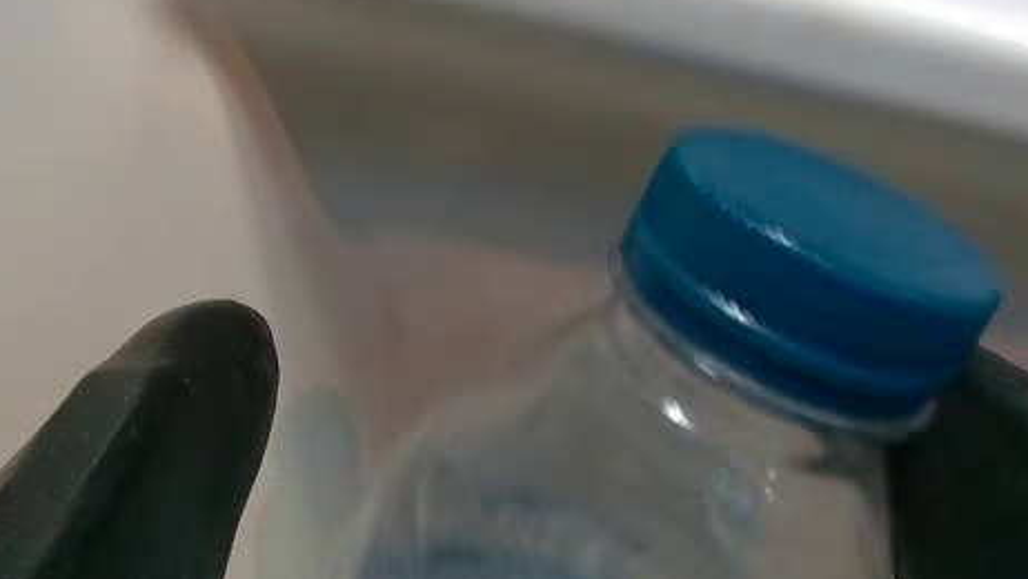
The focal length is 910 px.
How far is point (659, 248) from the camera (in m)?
0.07
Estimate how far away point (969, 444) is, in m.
0.07
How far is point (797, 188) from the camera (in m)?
0.07
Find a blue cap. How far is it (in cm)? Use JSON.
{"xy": [808, 259], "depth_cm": 6.3}
